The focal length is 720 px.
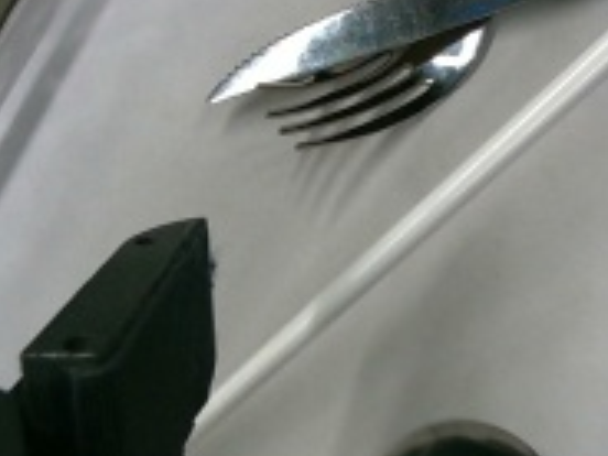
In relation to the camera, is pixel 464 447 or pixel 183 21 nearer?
pixel 464 447

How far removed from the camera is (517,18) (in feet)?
0.578

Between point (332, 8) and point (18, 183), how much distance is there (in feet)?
0.299

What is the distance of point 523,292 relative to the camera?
150 mm

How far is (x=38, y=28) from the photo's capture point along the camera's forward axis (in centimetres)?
20.4

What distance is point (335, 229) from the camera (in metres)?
0.164

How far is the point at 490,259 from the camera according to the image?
0.504 feet

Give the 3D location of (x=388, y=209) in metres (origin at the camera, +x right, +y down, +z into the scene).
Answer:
(0.020, -0.004, 0.163)

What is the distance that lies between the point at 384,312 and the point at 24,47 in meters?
0.125

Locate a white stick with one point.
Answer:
[536,117]

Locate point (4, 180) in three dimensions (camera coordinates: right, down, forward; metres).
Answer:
(-0.074, -0.012, 0.186)

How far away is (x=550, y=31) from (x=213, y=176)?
0.298 ft

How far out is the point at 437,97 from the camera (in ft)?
0.560

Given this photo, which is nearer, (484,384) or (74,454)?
(74,454)

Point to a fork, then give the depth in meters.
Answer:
(381, 90), 0.172 meters

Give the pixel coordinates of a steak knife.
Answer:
(404, 14)

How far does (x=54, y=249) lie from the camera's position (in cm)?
17.6

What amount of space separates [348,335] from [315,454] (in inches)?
0.99

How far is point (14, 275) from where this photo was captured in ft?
0.575

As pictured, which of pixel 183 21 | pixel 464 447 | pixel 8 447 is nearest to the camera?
pixel 8 447
